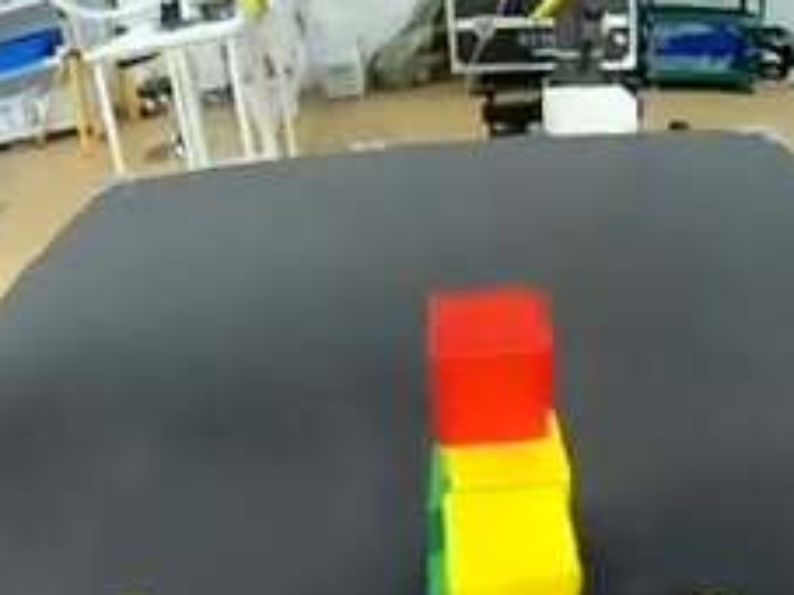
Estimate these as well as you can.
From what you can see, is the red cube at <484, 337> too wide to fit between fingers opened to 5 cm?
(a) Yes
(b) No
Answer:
b
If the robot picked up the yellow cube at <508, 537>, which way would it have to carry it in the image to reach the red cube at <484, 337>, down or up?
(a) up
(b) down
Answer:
a
